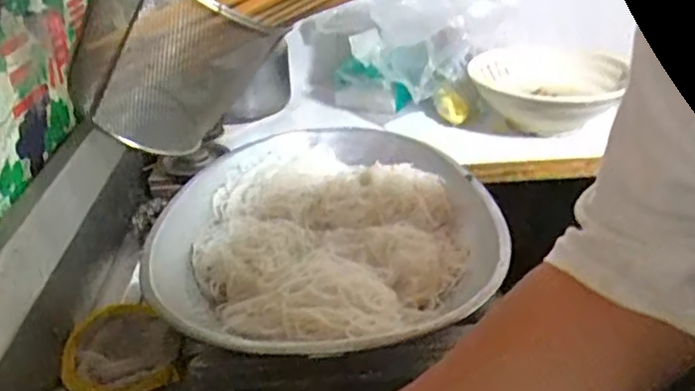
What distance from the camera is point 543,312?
0.38 m

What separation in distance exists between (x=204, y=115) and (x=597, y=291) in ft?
0.98

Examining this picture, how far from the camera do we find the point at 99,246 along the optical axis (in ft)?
1.98

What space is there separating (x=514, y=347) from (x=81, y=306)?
0.39 metres

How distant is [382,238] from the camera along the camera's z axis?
0.59 m

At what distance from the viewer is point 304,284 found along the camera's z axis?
51.2 centimetres

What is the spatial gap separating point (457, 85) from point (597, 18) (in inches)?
9.29

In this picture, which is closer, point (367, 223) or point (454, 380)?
point (454, 380)

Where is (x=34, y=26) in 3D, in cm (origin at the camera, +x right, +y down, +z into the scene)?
(-28.5, -15.4, 58.4)

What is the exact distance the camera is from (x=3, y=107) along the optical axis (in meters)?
0.52

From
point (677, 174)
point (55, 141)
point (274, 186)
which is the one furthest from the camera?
point (274, 186)

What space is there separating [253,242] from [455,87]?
37.2 centimetres

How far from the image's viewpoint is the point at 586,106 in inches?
30.02

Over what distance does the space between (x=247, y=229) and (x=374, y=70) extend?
1.152 ft

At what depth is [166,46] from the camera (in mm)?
427

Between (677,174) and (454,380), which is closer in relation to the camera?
(677,174)

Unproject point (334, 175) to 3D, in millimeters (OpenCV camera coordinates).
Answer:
(-14, -22, 694)

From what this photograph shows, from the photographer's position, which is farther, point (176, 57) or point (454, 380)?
point (176, 57)

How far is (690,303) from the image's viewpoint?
0.32 m

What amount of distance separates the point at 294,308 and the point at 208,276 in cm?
10.7

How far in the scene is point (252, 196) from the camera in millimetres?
659

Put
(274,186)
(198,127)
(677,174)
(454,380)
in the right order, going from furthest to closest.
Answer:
(274,186)
(198,127)
(454,380)
(677,174)

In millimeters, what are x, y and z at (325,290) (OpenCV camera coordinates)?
(-17, 74, 503)
